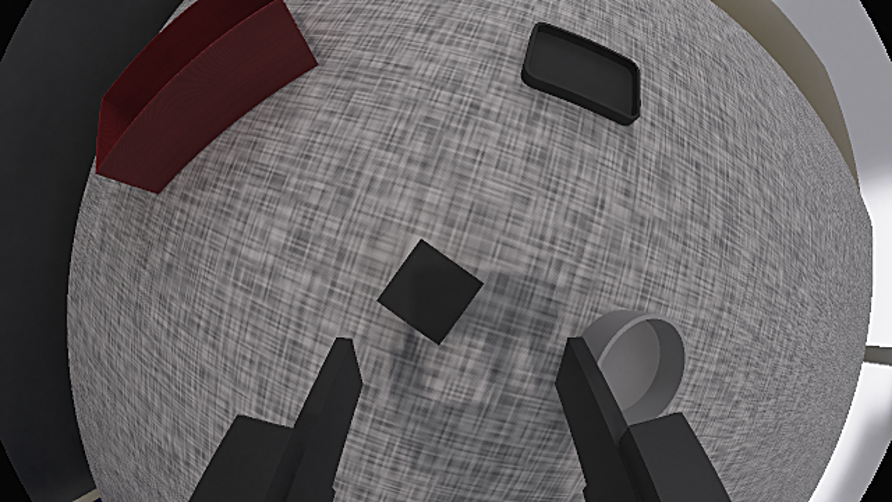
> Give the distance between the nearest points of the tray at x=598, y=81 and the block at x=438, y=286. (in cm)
13.2
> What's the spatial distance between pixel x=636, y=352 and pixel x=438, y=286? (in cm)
14.0
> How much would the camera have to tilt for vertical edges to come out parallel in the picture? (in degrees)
85
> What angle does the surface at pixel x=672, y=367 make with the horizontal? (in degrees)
89
